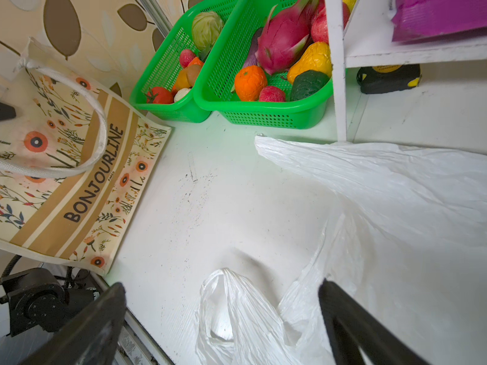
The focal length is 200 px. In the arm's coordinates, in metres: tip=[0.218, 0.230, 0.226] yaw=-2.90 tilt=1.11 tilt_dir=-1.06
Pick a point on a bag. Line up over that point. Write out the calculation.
Bag: at (54, 218)
Spot straight below the gripper: (303, 308)
Error right in the image ≈ -0.397 m
Error up in the image ≈ 0.141 m
Image right, in the arm's axes = (cos(yaw), sin(yaw)) = (cos(-2.90), sin(-2.90)) = (-0.971, -0.239)
Image up, in the arm's axes = (-sin(yaw), cos(yaw)) = (0.239, -0.971)
Move = error right × image right + error up × image up = -0.397 × (-0.971, -0.239) + 0.141 × (0.239, -0.971) = (0.419, -0.042) m
Target = tip + move = (0.218, 0.230) + (0.419, -0.042) = (0.637, 0.188) m
Distance to move = √(0.419² + (-0.042)²) = 0.421 m
Lined up to begin with (within 0.02 m)? 0.421 ≥ 0.02, so no
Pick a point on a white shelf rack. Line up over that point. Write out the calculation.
White shelf rack: at (365, 47)
Spot straight below the gripper: (303, 308)
Error right in the image ≈ 0.120 m
Error up in the image ≈ 0.179 m
Image right, in the arm's axes = (cos(yaw), sin(yaw)) = (cos(-2.90), sin(-2.90)) = (-0.971, -0.239)
Image up, in the arm's axes = (-sin(yaw), cos(yaw)) = (0.239, -0.971)
Move = error right × image right + error up × image up = 0.120 × (-0.971, -0.239) + 0.179 × (0.239, -0.971) = (-0.074, -0.202) m
Target = tip + move = (0.218, 0.230) + (-0.074, -0.202) = (0.144, 0.028) m
Distance to move = √((-0.074)² + (-0.202)²) = 0.215 m
Lined up to begin with (within 0.02 m)? 0.215 ≥ 0.02, so no
